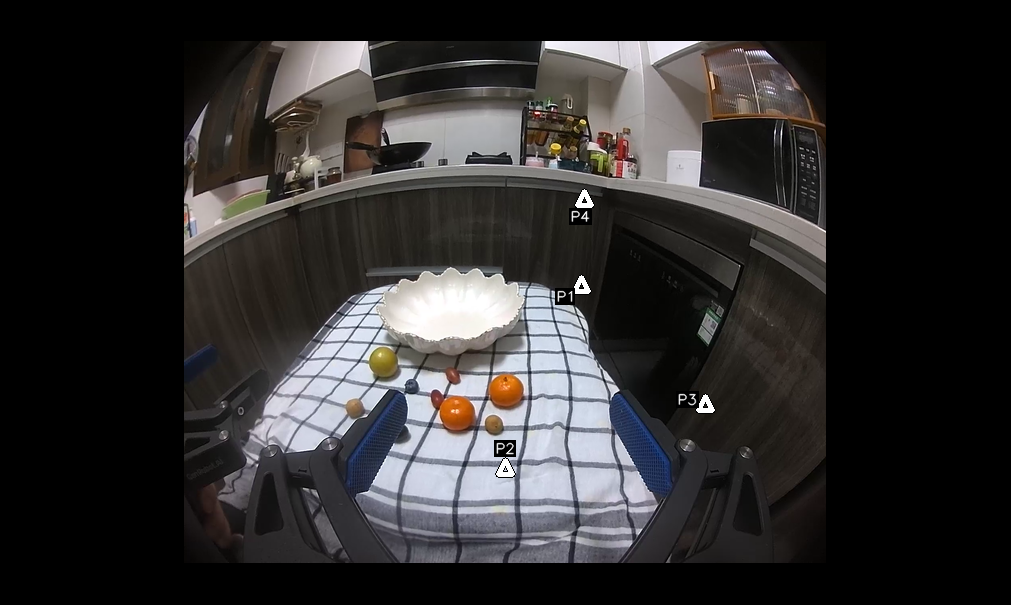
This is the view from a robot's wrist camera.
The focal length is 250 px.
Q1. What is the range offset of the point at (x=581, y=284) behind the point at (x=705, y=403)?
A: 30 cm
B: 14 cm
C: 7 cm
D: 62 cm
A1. D

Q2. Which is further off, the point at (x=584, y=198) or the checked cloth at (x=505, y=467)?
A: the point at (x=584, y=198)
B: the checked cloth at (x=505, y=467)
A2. A

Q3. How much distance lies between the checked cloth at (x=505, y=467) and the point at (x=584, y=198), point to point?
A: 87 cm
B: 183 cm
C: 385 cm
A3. A

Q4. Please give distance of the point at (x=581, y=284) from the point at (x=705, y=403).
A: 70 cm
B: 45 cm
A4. A

